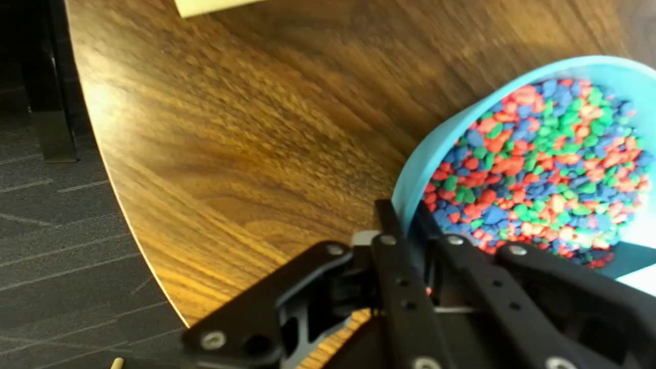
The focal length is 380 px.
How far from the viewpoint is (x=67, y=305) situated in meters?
1.25

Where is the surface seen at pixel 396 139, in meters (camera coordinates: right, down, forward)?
(0.037, -0.026, 0.211)

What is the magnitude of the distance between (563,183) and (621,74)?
0.06m

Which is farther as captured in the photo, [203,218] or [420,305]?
[203,218]

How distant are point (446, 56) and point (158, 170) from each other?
0.522ft

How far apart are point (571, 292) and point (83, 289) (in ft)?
4.84

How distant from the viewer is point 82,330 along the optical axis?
4.237 ft

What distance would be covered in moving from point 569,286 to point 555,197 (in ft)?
0.45

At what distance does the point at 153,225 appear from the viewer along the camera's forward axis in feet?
0.62

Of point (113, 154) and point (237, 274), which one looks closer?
point (113, 154)

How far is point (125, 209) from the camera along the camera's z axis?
0.601 feet

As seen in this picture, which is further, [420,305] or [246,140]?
[246,140]

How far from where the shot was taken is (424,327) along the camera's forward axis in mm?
79

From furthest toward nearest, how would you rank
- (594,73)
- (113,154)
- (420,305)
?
(594,73) → (113,154) → (420,305)

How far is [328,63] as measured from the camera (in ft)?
0.61

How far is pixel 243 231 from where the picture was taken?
0.20 meters

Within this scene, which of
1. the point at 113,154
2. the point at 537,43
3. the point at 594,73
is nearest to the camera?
the point at 113,154

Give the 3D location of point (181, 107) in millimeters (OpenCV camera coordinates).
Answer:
(-69, -37, 175)

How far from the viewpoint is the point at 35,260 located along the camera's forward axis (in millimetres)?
1165

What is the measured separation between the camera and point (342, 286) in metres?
0.12

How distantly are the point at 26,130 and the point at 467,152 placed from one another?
48.79 inches

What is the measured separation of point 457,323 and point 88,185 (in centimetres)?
129.3

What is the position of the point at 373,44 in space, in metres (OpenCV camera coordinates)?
(0.022, -0.071, 0.189)
